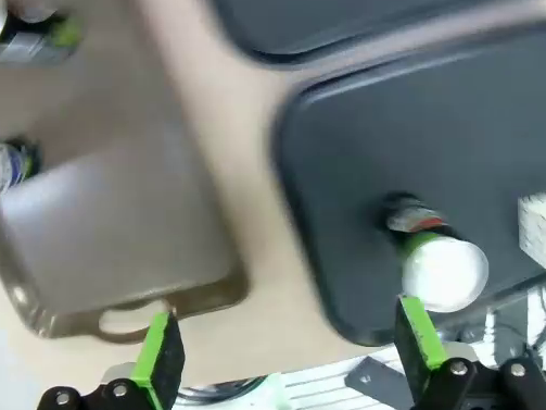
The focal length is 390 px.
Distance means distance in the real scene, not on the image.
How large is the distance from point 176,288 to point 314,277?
0.137 m

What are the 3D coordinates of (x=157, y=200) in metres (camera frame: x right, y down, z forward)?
(-0.106, -0.004, 0.353)

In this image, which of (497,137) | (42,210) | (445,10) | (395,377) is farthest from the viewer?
(395,377)

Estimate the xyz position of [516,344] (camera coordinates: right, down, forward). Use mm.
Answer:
(416, 240, 557)

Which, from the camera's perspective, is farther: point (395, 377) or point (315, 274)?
point (395, 377)

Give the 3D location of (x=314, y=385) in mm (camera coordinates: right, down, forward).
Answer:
(67, 293, 594)

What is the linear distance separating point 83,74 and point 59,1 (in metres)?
0.080

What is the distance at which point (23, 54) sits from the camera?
9.70 inches

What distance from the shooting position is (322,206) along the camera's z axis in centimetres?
34.8

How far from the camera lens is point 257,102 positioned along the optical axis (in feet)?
1.064

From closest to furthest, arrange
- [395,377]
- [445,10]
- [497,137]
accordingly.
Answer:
1. [445,10]
2. [497,137]
3. [395,377]

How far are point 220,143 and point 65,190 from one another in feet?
0.549

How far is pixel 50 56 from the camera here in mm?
286

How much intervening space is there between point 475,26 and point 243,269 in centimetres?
30.8

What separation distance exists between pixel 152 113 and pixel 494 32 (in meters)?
0.315

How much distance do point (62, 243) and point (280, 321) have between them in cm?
24.2

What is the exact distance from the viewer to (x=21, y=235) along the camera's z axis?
0.376 meters

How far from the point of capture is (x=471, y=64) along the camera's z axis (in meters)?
0.300

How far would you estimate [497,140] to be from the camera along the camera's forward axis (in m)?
0.319

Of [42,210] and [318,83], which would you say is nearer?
[318,83]

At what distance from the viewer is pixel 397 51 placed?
0.996 ft

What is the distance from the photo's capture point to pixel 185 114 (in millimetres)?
330

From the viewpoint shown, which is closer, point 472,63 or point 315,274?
point 472,63
